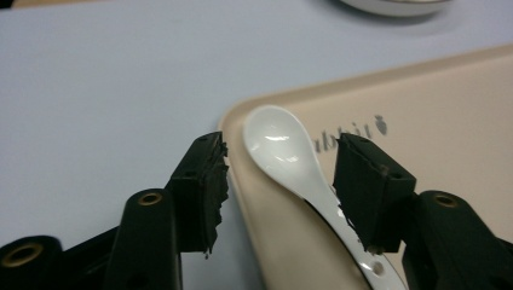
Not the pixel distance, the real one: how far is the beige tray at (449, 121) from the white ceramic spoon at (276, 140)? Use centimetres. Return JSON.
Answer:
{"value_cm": 14.5}
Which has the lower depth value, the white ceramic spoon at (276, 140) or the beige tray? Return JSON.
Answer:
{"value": "white ceramic spoon"}
